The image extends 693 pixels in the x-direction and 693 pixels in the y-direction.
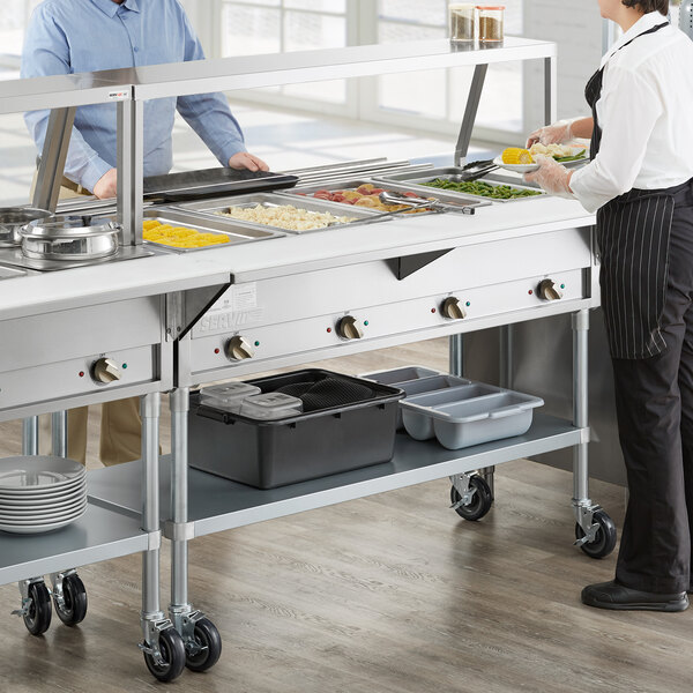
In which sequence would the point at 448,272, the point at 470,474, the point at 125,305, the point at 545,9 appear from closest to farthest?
1. the point at 125,305
2. the point at 448,272
3. the point at 470,474
4. the point at 545,9

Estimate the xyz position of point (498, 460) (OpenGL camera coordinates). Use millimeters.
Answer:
(377, -282, -5750)

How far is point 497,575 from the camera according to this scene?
5.80 m

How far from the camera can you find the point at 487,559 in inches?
235

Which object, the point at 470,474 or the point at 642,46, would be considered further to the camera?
the point at 470,474

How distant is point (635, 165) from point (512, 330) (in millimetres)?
1945

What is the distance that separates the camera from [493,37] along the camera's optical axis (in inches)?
245

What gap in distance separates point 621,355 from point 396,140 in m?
10.8

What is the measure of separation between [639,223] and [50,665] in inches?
62.9

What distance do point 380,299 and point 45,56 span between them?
55.0 inches

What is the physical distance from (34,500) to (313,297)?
739 millimetres

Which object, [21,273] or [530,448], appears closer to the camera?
[21,273]

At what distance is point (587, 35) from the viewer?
13654 millimetres

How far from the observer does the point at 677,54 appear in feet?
16.1

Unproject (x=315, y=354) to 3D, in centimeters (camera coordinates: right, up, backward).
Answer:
(-7, -2, -498)

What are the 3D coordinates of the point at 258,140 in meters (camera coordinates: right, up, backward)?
(-0.61, 1.43, -16.08)

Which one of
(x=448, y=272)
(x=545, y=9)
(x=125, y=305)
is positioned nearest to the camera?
(x=125, y=305)

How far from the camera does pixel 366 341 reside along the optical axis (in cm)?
511

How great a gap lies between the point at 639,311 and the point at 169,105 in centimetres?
175

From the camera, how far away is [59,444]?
5.51 m

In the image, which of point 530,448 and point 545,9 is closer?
point 530,448

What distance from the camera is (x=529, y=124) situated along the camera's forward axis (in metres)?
15.0

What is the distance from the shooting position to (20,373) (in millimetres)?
4249
